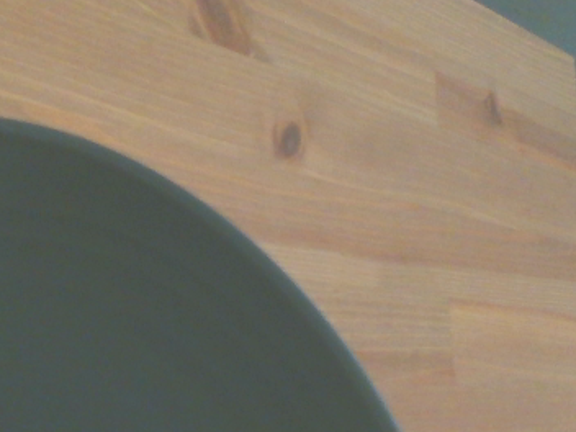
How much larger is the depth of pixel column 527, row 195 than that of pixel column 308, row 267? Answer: 17.5 cm
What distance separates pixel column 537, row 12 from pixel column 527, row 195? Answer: 74.4 cm
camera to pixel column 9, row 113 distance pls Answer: 33.3 cm
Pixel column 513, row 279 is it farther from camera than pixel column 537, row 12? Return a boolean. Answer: false
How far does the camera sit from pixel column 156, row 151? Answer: 38.2 cm
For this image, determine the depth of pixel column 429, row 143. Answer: 53.8 cm
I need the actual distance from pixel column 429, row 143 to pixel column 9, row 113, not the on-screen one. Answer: 26.6 cm
